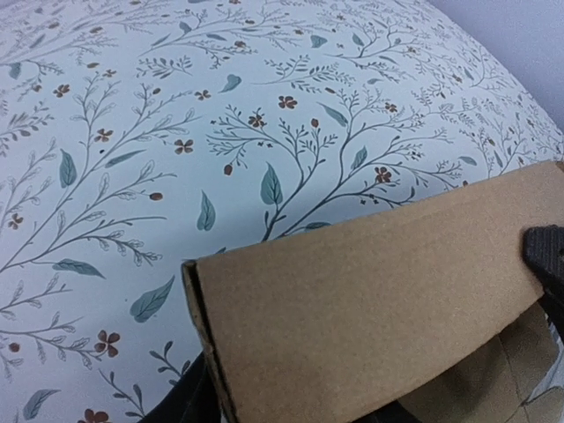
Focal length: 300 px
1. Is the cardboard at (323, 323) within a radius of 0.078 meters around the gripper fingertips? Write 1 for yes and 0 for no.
1
